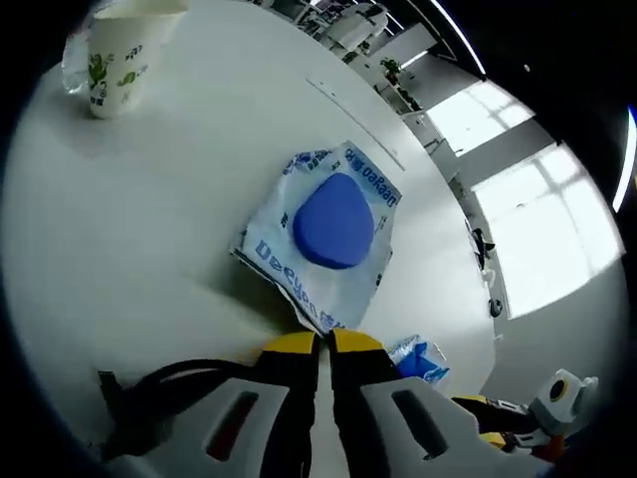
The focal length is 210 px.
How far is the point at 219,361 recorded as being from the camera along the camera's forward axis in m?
0.082

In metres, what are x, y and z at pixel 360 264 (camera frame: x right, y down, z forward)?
(0.031, 0.023, 0.183)

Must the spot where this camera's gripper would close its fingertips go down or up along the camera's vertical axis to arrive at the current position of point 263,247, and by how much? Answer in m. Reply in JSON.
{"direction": "up", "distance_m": 0.045}

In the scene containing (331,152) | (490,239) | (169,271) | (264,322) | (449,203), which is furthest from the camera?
(490,239)

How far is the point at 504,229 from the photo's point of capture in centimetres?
180.6

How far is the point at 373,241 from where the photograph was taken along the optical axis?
0.676ft

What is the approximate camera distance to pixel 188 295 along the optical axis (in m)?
0.088

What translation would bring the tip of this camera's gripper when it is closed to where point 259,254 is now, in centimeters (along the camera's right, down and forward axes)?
(-3.3, -4.2, -1.7)

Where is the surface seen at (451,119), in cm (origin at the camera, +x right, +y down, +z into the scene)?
(235.9, -223.1, 296.4)

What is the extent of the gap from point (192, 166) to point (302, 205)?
85 millimetres

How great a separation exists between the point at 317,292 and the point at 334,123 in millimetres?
248

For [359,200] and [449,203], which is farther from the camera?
[449,203]

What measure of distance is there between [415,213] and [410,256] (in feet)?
0.408

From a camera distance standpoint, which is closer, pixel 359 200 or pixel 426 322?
pixel 359 200

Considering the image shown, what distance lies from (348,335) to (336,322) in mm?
42

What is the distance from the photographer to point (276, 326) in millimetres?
116

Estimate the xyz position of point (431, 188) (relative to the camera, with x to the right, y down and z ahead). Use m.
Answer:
(0.339, -0.158, 0.602)

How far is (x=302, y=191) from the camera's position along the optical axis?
0.164 m

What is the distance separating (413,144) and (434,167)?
29.3 centimetres

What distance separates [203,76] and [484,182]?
306.6cm

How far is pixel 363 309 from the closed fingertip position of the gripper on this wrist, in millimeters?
48

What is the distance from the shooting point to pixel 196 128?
0.121 meters

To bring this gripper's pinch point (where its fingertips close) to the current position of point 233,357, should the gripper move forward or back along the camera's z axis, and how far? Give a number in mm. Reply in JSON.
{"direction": "back", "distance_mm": 33}

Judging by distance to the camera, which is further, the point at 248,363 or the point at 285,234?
the point at 285,234

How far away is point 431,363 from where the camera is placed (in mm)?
187

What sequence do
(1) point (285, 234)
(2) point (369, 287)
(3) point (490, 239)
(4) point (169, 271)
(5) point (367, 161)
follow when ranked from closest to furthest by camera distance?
1. (4) point (169, 271)
2. (1) point (285, 234)
3. (2) point (369, 287)
4. (5) point (367, 161)
5. (3) point (490, 239)

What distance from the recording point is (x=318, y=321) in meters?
0.122
